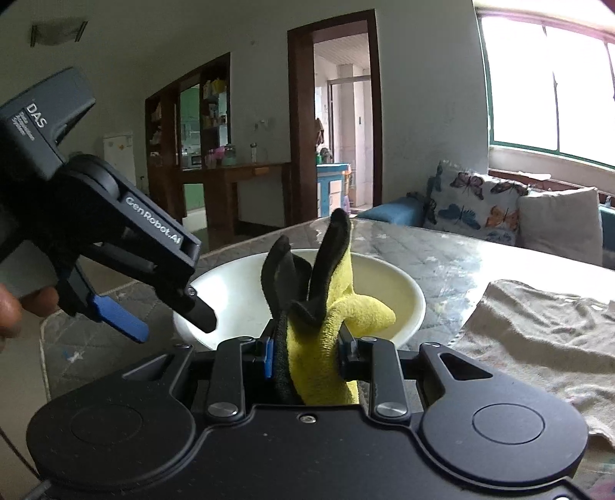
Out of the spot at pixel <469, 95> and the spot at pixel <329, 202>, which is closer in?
The spot at pixel <469, 95>.
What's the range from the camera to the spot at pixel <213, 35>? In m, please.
2.60 m from the camera.
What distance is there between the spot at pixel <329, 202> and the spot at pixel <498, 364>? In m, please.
roughly 3.28 m
